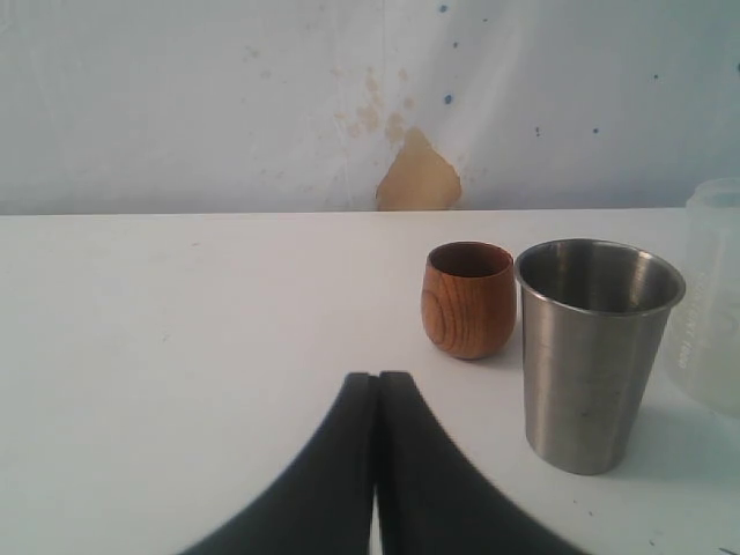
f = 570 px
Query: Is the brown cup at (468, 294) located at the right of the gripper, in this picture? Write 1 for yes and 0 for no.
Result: 1
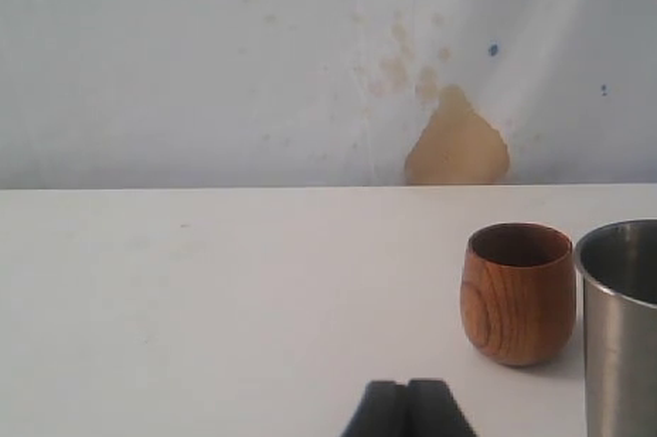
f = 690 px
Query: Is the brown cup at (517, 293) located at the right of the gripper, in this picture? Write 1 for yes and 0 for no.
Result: 1
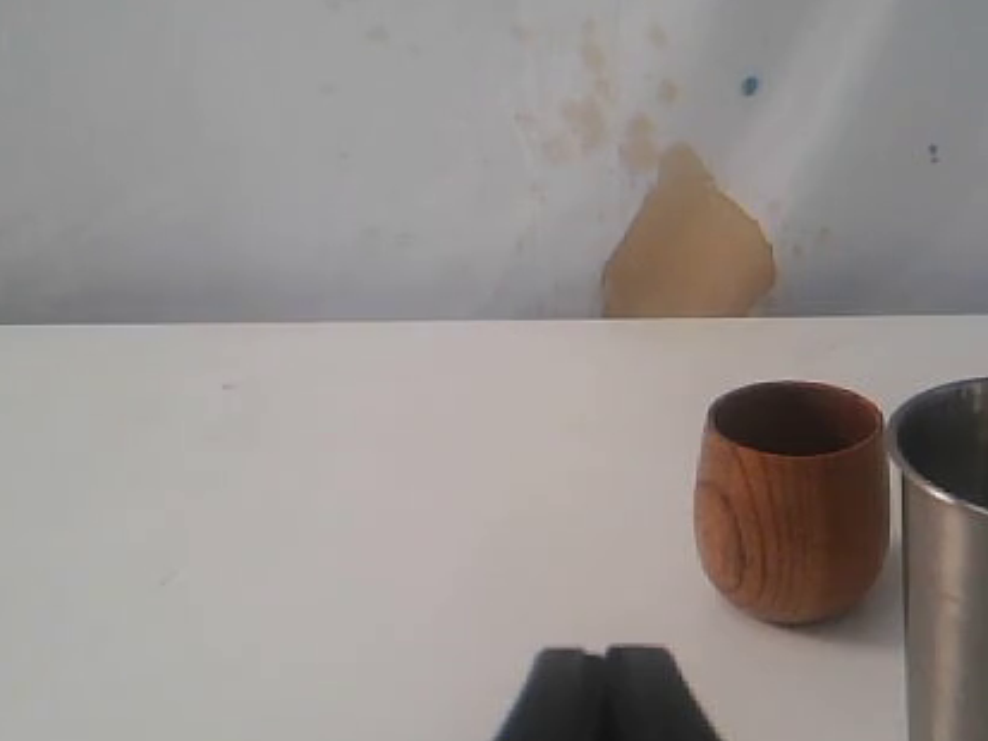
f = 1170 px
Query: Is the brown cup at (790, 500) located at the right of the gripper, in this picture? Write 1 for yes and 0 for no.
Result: 1
